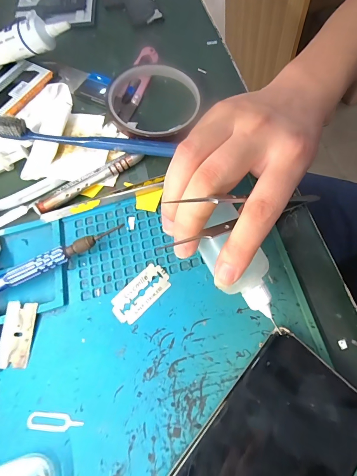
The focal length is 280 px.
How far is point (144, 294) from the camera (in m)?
0.197
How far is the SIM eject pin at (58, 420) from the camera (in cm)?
16.9
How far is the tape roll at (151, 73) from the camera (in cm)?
26.4
